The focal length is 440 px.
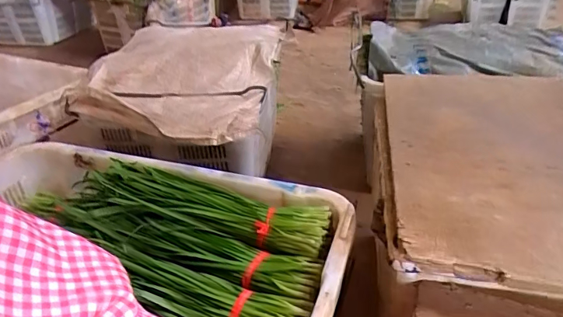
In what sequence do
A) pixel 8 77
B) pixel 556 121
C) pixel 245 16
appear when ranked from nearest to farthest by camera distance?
pixel 556 121, pixel 8 77, pixel 245 16

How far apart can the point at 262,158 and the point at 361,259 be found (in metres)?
0.384

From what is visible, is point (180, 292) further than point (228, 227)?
No

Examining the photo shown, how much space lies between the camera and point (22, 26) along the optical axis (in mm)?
2445

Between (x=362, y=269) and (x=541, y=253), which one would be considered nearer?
(x=541, y=253)

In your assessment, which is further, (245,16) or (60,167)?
(245,16)

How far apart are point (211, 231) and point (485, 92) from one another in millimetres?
610

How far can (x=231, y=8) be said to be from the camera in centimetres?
249.3

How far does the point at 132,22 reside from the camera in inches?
79.49

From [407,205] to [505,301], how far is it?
15.3 centimetres

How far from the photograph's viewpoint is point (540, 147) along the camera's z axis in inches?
26.77

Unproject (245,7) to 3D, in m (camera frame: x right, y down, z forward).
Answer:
(-0.207, -0.866, 2.507)

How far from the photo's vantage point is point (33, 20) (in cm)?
243.9

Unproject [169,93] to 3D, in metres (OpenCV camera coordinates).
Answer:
(-0.265, -0.154, 1.039)

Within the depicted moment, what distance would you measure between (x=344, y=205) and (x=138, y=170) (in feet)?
1.163

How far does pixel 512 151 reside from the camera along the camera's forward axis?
2.247 feet

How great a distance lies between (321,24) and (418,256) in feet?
7.075

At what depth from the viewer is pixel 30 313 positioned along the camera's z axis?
230 millimetres

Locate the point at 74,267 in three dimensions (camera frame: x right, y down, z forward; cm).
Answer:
(-12.8, 6.7, 27.0)

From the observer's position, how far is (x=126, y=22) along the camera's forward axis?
2.045 m

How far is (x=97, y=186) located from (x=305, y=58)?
163.8 cm

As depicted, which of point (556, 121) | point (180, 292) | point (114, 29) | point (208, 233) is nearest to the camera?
point (180, 292)

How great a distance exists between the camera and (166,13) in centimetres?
200.3
